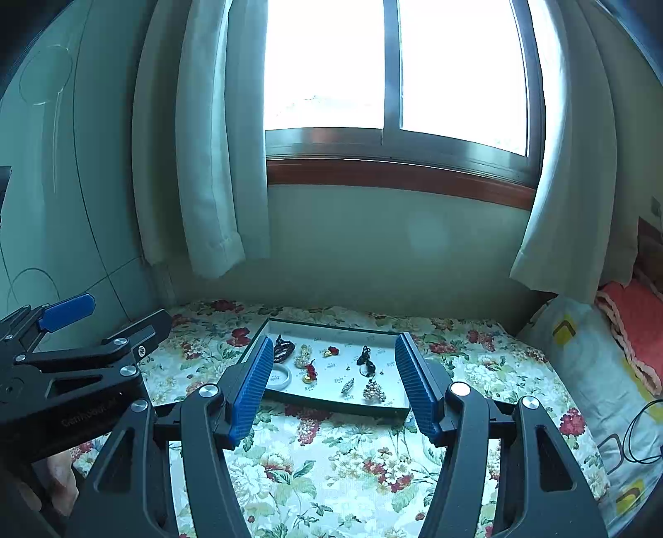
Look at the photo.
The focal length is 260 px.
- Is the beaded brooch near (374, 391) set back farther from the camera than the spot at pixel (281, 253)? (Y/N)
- N
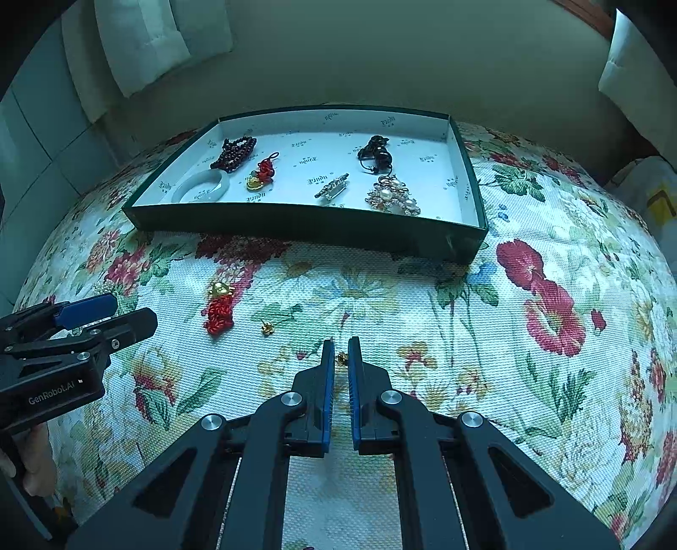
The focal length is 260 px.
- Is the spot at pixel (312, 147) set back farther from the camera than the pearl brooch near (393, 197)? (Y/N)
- Y
